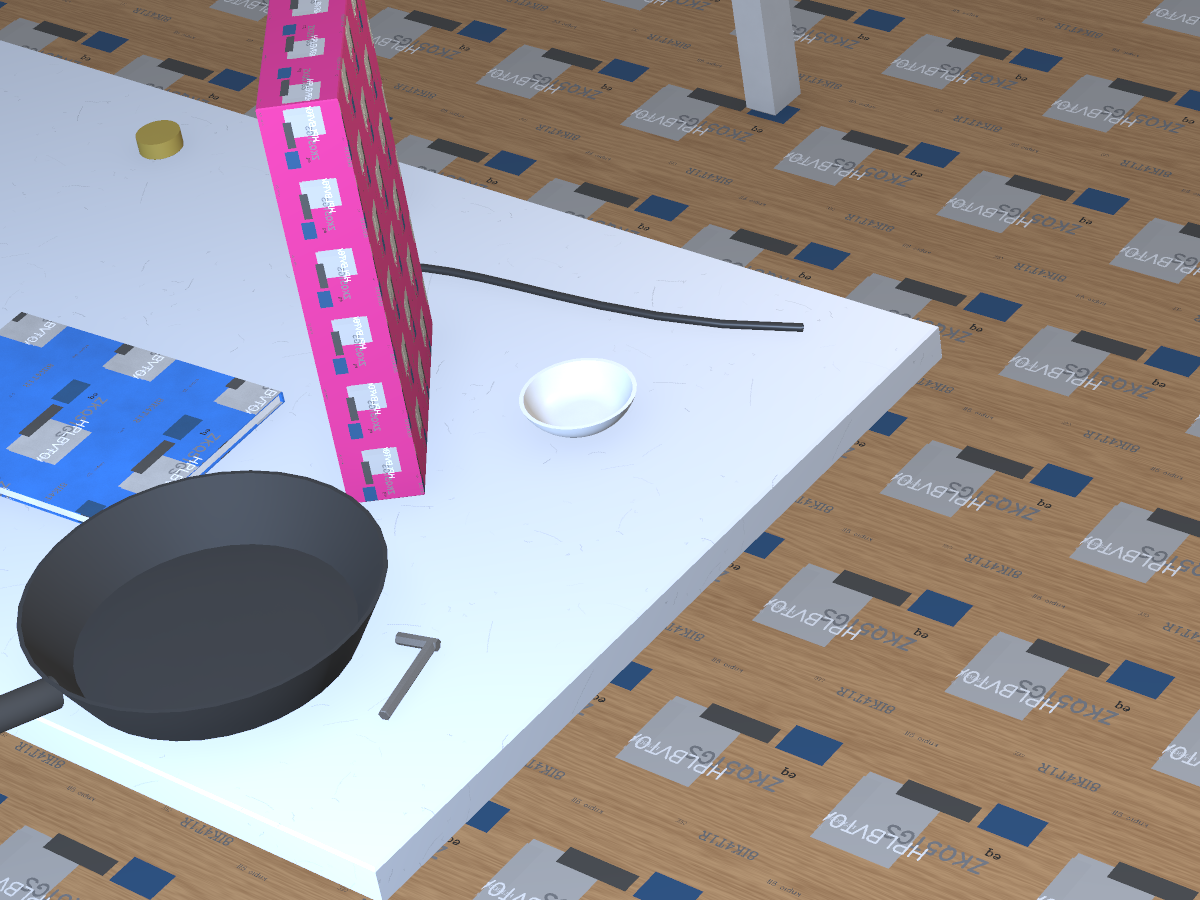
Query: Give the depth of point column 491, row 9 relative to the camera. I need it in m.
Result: About 4.31 m
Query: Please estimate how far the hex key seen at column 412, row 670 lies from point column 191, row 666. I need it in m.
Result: About 0.15 m
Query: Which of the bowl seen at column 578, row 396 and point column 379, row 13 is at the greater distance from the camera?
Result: Point column 379, row 13
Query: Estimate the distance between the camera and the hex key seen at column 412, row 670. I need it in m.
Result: About 2.27 m
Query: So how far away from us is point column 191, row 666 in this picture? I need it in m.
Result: About 2.31 m
